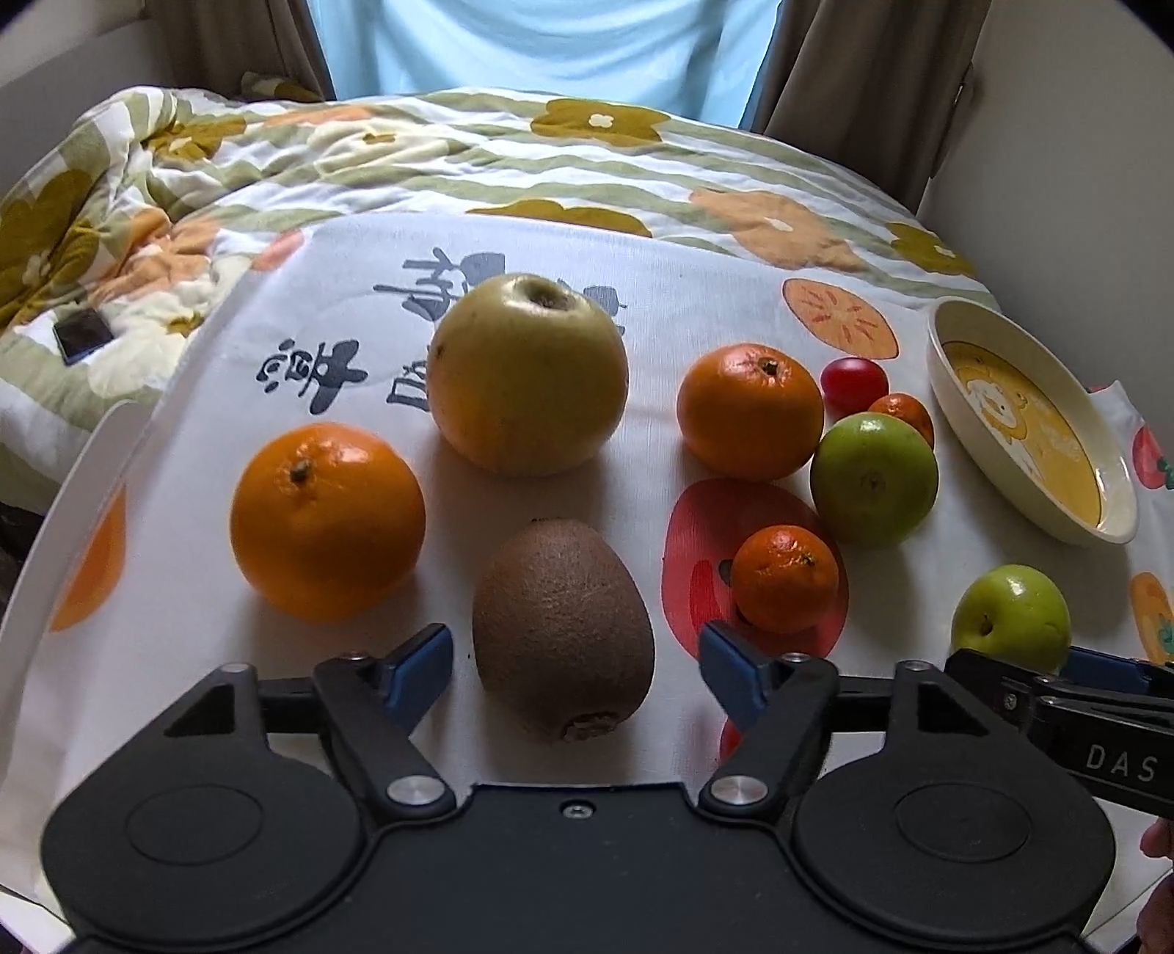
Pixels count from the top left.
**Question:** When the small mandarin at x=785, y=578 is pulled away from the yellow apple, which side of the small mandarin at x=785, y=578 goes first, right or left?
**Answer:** right

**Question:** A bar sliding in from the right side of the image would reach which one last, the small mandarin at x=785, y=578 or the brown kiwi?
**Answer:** the brown kiwi

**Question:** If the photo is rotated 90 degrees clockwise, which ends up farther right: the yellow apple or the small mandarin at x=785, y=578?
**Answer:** the yellow apple

